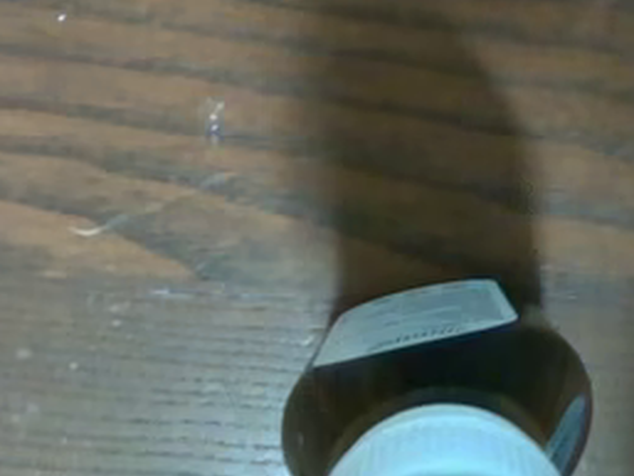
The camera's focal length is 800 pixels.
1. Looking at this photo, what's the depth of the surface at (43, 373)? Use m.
approx. 0.20 meters
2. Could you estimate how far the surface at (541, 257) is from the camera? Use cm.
approx. 18 centimeters
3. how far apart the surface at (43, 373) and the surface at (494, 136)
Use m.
approx. 0.12 meters
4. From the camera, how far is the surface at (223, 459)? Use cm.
approx. 20 centimeters
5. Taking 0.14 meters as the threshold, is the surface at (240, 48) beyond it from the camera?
yes
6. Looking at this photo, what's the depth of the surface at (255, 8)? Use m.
approx. 0.19 meters
